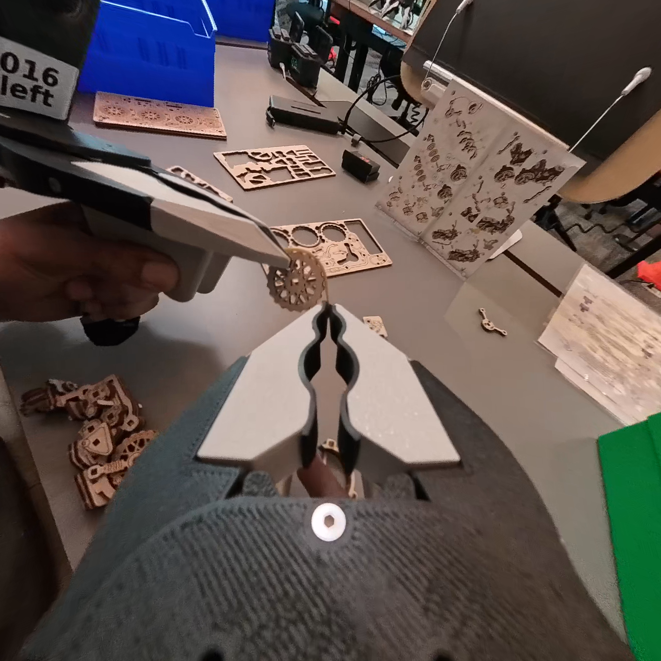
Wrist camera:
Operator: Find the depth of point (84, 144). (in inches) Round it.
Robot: Estimated at 5 in.
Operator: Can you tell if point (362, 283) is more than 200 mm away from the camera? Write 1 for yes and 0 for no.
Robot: 1
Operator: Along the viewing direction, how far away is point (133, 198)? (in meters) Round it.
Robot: I'd estimate 0.12 m.
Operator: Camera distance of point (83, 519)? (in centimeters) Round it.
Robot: Looks like 16 cm.
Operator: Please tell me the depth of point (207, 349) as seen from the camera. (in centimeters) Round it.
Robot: Looks like 24 cm.
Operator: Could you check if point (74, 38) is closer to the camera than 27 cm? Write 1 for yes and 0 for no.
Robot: 1
